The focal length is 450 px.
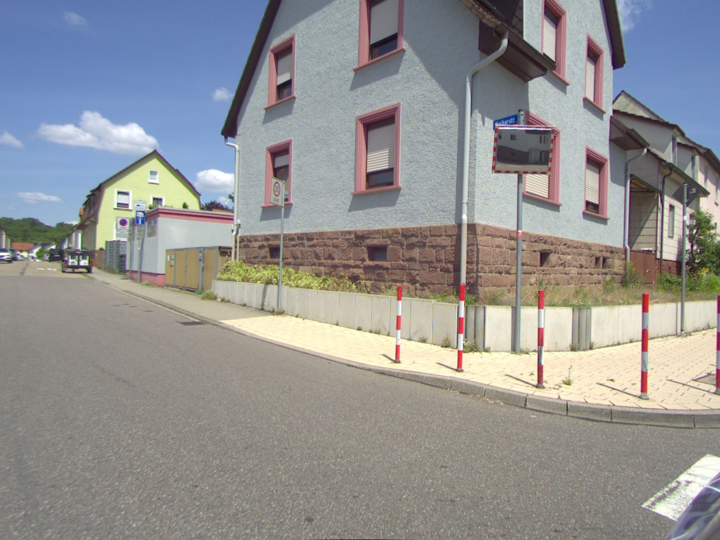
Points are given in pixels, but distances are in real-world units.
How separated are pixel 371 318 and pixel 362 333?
1.46 feet

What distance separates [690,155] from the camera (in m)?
21.3

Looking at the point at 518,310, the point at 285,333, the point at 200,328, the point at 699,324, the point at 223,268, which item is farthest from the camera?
the point at 223,268

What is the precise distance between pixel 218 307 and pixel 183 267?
20.3ft

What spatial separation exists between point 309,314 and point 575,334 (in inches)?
216

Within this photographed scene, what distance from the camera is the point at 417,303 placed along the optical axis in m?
7.81

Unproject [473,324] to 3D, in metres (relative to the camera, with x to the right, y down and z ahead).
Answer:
(1.79, 0.82, 7.04)

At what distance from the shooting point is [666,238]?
57.5ft

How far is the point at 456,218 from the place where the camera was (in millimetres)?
8373

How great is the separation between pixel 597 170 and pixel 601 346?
23.5 ft

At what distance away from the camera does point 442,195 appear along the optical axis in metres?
8.59

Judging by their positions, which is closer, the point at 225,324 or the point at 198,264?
the point at 225,324

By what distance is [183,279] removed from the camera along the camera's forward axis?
17053 mm

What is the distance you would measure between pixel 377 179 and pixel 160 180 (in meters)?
37.9

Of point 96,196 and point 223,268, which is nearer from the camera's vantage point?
point 223,268

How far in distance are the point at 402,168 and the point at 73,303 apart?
9645 millimetres

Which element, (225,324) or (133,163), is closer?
(225,324)

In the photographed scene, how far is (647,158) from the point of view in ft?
56.9

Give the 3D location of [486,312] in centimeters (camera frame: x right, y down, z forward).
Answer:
(199, 64, 701)

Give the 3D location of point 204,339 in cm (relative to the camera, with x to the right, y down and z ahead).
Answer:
(-271, 116, 783)

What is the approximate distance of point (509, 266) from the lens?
878 cm

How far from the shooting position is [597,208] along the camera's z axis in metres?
13.0

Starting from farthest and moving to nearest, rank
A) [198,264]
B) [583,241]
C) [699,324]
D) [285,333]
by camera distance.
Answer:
[198,264] → [583,241] → [699,324] → [285,333]
